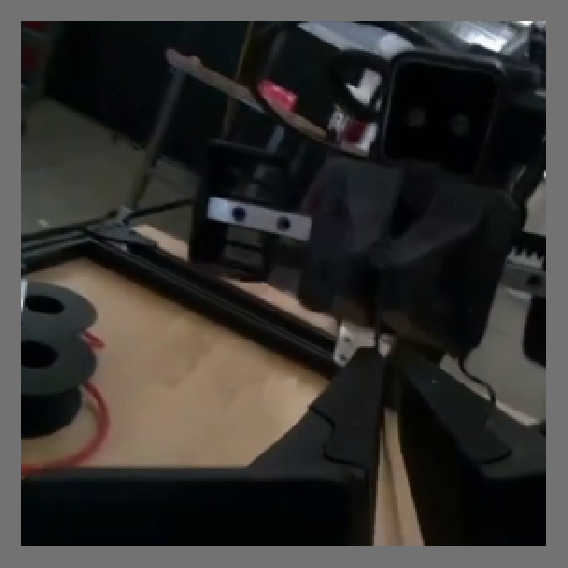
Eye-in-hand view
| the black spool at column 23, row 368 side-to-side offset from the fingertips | Left: 19 cm. |
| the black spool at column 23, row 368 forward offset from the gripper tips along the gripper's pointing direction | 13 cm. |
